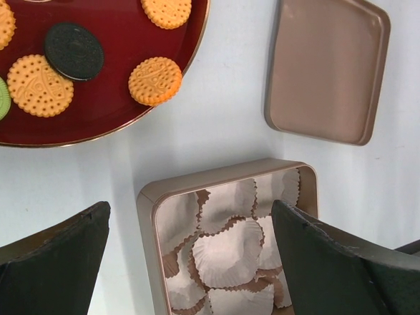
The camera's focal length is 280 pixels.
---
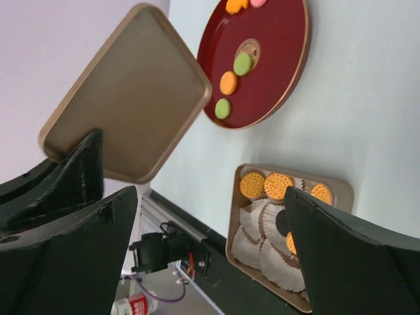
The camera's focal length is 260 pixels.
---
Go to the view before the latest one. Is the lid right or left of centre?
right
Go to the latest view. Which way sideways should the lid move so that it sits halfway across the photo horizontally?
right
